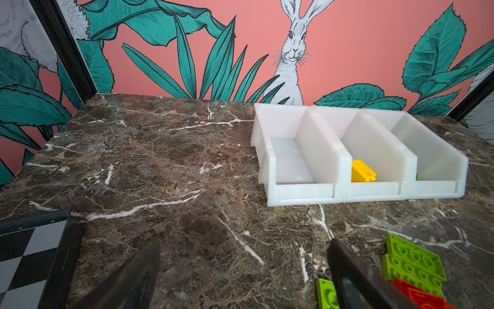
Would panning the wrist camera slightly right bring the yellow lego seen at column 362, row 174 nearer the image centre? Yes
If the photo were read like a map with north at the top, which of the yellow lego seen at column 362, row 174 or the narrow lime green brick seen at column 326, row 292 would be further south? The narrow lime green brick
